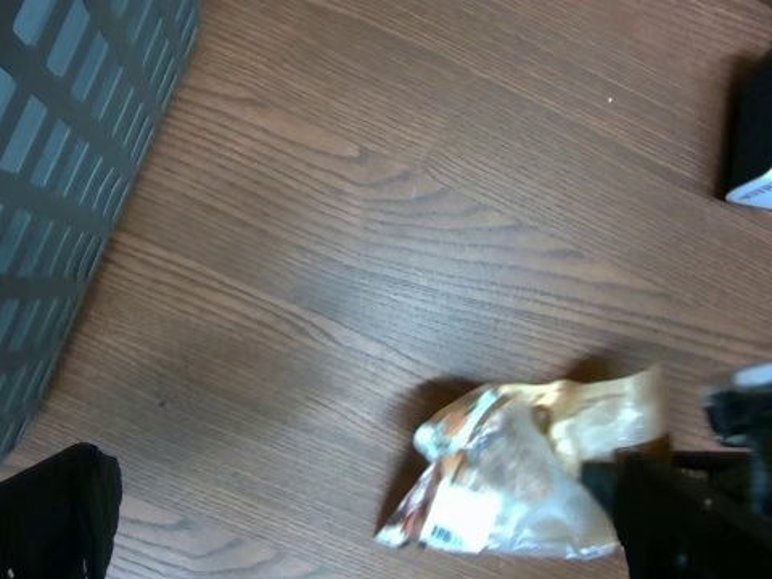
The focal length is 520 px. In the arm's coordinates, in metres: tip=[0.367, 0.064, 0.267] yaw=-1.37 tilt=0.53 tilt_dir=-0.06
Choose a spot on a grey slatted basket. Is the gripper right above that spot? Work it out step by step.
Grey slatted basket: at (8, 98)
Spot straight below the gripper: (302, 358)
Error right in the picture ~ -0.101 m
Error up in the picture ~ 0.096 m
Picture right, in the arm's axes = (cos(yaw), sin(yaw)) = (cos(-1.37), sin(-1.37)) = (0.199, -0.980)
Picture up, in the arm's axes = (-sin(yaw), cos(yaw)) = (0.980, 0.199)
Move = error right * picture right + error up * picture up = -0.101 * (0.199, -0.980) + 0.096 * (0.980, 0.199) = (0.074, 0.118) m
Target = tip + move = (0.367, 0.064) + (0.074, 0.118) = (0.441, 0.182) m
Length of the move = sqrt(0.074**2 + 0.118**2) = 0.139 m
Lined up (within 0.02 m)? 0.139 >= 0.02, so no
